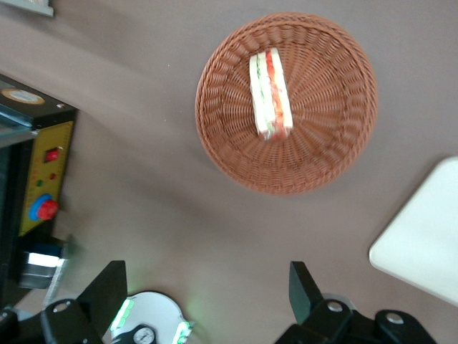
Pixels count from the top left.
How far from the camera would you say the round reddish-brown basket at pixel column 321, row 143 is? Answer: Approximately 50.9cm.
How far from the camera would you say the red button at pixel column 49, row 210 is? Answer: Approximately 56.2cm.
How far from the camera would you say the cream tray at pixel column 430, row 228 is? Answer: Approximately 55.5cm.
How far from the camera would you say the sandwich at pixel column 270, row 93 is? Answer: Approximately 41.2cm.
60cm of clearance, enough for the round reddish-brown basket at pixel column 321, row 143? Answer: yes
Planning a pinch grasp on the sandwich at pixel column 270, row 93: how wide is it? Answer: Looks like 5.3cm.
